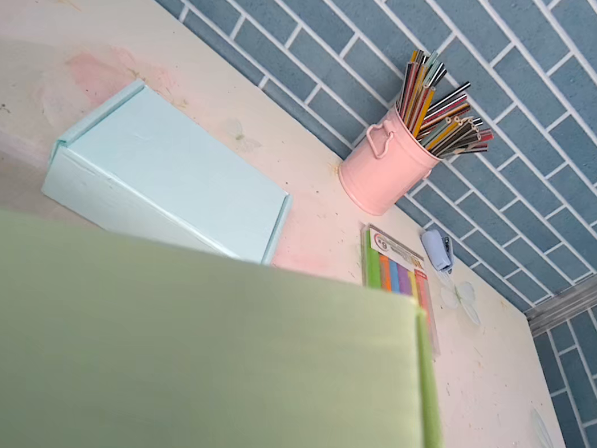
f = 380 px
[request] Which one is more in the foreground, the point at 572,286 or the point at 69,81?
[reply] the point at 69,81
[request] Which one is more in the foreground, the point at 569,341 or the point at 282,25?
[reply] the point at 282,25
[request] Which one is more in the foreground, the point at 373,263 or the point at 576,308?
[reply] the point at 373,263
